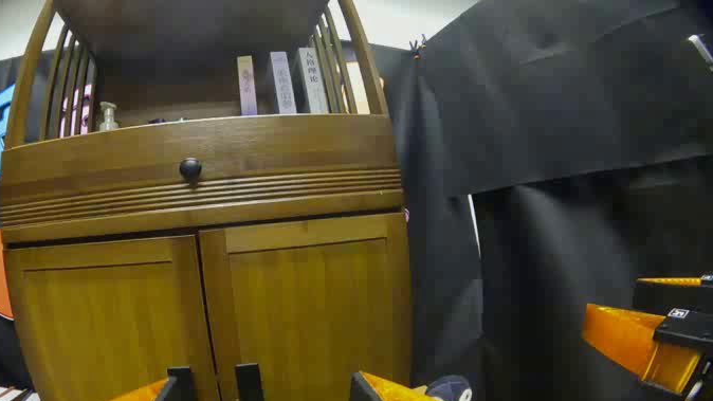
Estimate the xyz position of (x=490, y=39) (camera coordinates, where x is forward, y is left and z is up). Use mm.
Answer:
(893, -451, 565)

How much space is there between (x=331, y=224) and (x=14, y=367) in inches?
38.12

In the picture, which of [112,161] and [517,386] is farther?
[517,386]

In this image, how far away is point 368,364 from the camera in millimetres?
410

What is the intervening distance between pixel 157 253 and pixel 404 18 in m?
1.424

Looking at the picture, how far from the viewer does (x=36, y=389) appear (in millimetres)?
222

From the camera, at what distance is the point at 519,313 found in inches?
34.60

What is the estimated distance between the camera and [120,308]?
30.4 cm

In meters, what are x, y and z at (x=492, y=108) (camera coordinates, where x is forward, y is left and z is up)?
(0.960, -0.434, 0.322)

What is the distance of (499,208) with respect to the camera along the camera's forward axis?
3.264 feet

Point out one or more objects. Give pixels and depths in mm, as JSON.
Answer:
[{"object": "wooden shoe cabinet", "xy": [205, 165], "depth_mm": 372}]

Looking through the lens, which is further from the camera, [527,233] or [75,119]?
[527,233]

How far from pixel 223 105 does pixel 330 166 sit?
47.1 cm

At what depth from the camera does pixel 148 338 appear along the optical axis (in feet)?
1.021

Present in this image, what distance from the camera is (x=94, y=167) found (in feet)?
1.041

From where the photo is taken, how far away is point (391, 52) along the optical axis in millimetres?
1196

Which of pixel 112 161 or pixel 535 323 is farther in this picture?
pixel 535 323

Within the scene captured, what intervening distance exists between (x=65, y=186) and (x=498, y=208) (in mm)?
1061
